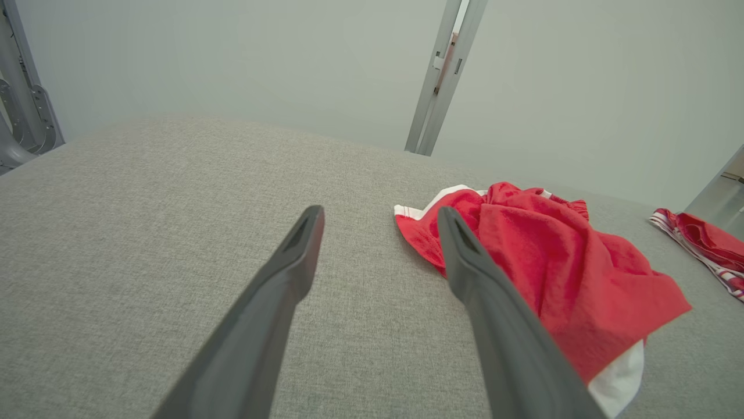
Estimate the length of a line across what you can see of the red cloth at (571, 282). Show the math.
True size: about 17.7 cm
Edge pixels: (453, 192), (644, 337)
Size in the image = sqrt((644 - 453)^2 + (337 - 192)^2) = 240 px
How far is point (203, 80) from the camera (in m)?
0.689
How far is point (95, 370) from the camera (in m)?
0.147
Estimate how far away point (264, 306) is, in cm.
6.7
